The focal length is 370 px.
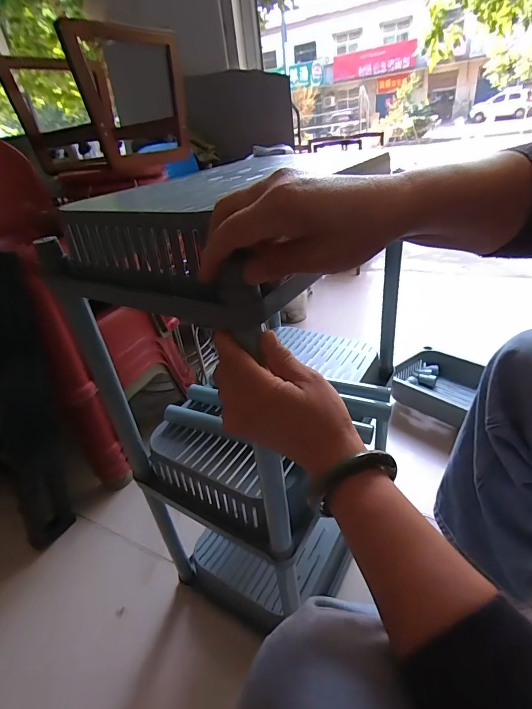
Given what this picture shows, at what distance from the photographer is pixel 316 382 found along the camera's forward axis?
271 mm

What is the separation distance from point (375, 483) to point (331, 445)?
0.037 m

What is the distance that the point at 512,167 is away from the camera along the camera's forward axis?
255mm

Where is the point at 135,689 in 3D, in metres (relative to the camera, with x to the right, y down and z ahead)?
(-0.215, 0.554, 0.607)

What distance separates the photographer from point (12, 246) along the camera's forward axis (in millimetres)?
883

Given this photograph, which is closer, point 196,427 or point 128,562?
point 196,427

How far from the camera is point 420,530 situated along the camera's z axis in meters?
0.223

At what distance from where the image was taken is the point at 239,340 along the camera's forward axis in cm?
28.1

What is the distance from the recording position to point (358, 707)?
0.197 m

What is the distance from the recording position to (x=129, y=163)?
1.043 meters

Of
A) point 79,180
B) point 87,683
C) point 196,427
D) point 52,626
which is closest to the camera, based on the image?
point 196,427

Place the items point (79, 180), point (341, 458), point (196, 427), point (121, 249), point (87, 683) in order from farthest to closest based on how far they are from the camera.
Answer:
point (79, 180)
point (87, 683)
point (196, 427)
point (121, 249)
point (341, 458)

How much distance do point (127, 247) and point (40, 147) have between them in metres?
1.053

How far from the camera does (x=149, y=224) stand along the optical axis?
0.297 meters

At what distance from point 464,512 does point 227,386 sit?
0.512 meters

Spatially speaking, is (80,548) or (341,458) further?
(80,548)

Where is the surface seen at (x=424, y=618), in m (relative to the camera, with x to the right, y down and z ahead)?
(0.085, 0.142, 0.197)

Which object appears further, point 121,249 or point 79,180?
point 79,180

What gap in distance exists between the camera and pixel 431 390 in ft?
3.811

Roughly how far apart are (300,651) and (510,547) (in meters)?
0.463

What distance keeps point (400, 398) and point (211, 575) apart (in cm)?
68.4

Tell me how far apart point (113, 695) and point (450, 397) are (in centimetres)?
107.5

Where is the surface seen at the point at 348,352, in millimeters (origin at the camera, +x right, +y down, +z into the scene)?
(160, -4, 709)
